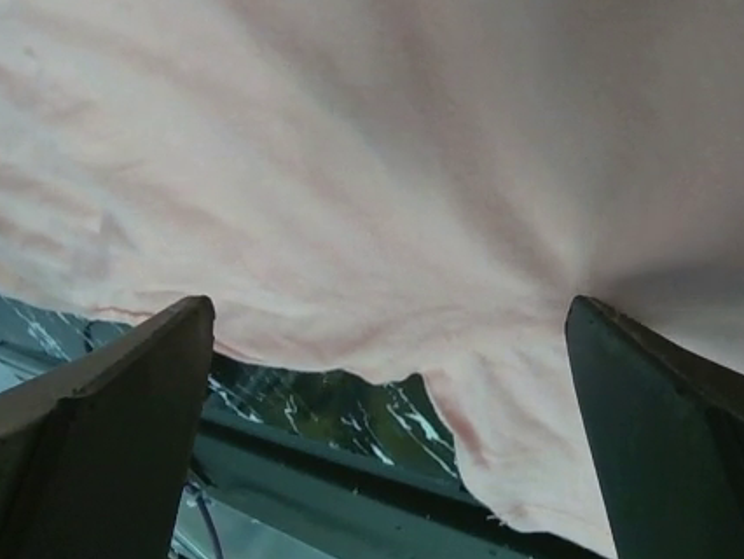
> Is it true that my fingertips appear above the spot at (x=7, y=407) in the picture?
yes
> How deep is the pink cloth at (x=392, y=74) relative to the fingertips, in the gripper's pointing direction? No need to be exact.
3 centimetres
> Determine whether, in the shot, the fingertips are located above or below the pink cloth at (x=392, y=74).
below
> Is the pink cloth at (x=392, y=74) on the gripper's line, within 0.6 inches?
no
